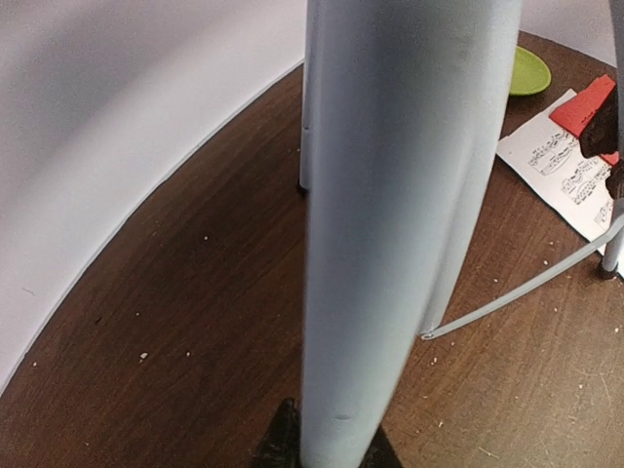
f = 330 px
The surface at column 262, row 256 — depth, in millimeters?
About 305 millimeters from the camera.

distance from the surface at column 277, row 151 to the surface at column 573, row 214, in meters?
Estimated: 0.331 meters.

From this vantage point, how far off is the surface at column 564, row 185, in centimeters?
26.7 centimeters, roughly.

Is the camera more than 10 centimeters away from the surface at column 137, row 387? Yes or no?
yes

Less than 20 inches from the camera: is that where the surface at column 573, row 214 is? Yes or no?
yes

